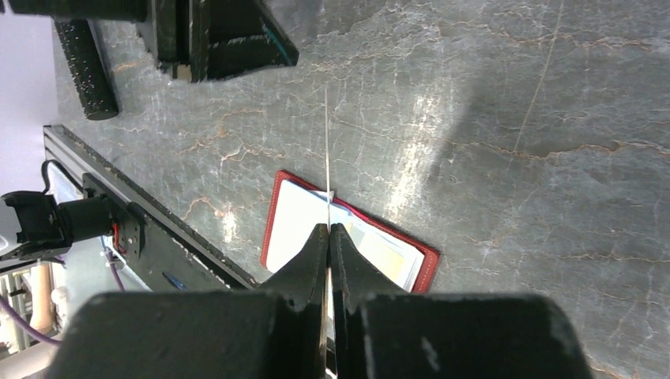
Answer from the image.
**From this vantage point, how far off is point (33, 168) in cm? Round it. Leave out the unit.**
70

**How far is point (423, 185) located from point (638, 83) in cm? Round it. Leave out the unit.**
12

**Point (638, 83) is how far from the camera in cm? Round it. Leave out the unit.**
16

